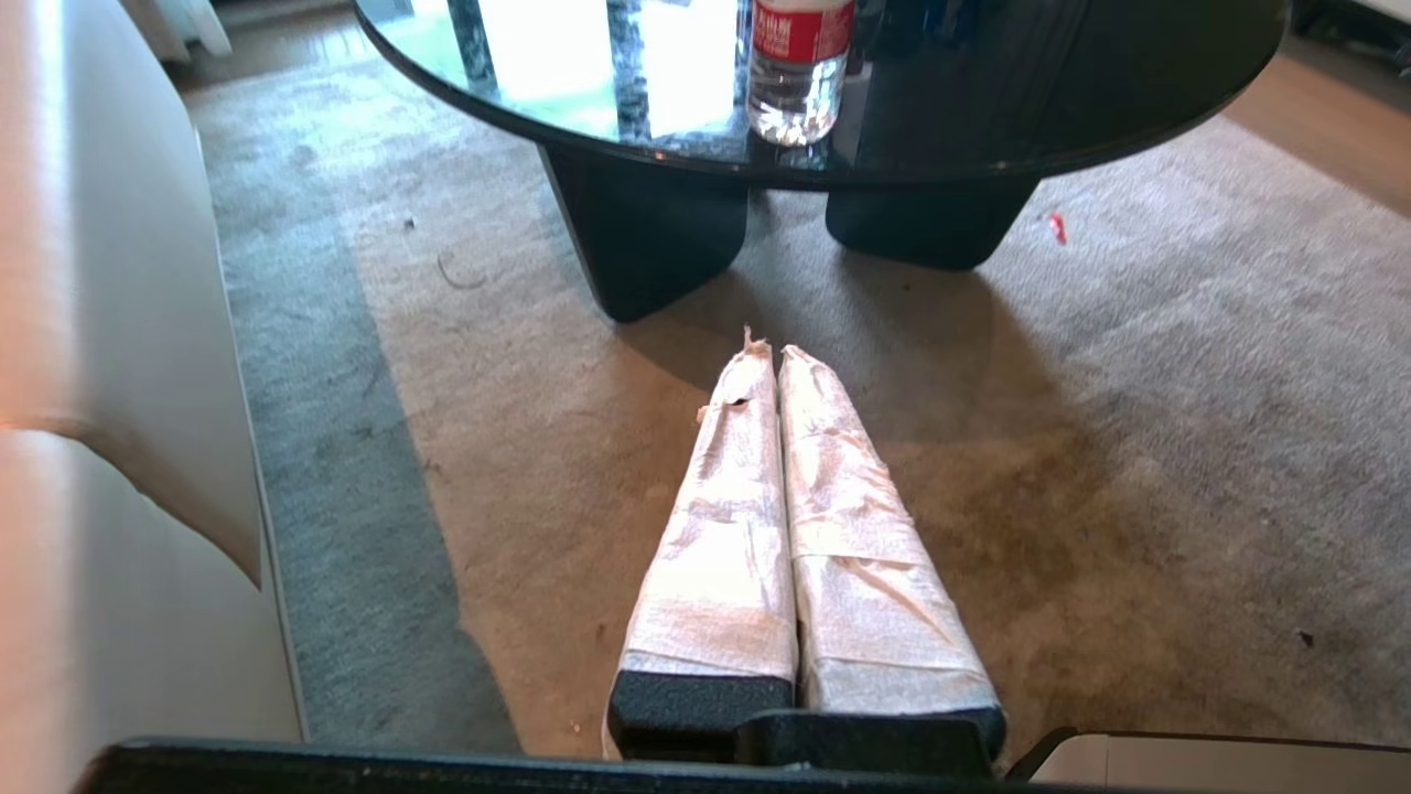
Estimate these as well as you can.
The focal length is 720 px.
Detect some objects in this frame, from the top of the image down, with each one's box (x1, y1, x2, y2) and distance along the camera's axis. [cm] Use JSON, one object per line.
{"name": "clear plastic water bottle", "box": [747, 0, 855, 147], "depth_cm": 44.1}
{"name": "white sofa", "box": [0, 0, 304, 794], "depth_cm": 37.1}

